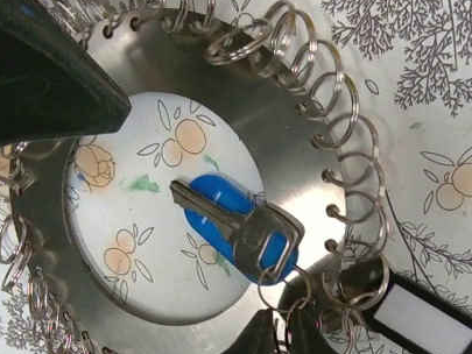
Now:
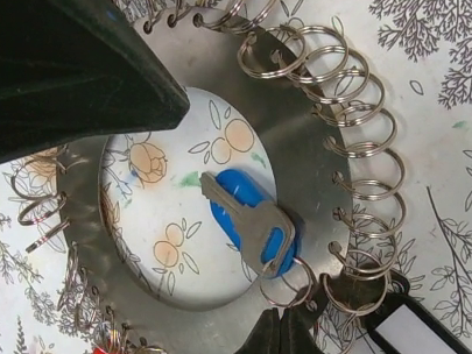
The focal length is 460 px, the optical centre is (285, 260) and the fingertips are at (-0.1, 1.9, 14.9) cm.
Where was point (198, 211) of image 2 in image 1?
[149, 216]
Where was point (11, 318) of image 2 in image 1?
out of view
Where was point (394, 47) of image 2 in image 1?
[348, 44]
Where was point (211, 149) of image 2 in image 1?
[161, 151]
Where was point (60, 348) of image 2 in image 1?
out of view
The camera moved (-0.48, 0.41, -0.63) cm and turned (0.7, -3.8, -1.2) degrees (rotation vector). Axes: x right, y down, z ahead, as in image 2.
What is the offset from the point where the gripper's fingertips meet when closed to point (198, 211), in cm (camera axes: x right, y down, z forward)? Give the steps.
Match in image 1: (149, 216)
Lens distortion: small, but the shift is too small to rely on once the turn is undone
Estimated depth ≈ 18.6 cm
Right of the camera = (x - centre x) × depth / focal length = (198 - 285) × 18.6 / 460 = -3.5 cm
Down from the camera = (y - centre y) × depth / focal length = (211 - 260) × 18.6 / 460 = -2.0 cm
Offset = (right, down, depth) - fingertips = (-3.5, -2.0, 18.6) - (-0.1, 1.9, 14.9) = (-3.4, -3.9, 3.7) cm
Between the fingers? no
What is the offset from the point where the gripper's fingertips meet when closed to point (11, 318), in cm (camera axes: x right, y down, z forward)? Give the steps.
Match in image 1: out of view, so can't triangulate
Estimated depth ≈ 24.5 cm
Right of the camera ≈ -14.8 cm
Down from the camera ≈ 3.2 cm
Offset = (right, down, depth) - fingertips = (-14.8, 3.2, 24.5) - (-0.1, 1.9, 14.9) = (-14.7, 1.3, 9.6) cm
Between the fingers? no
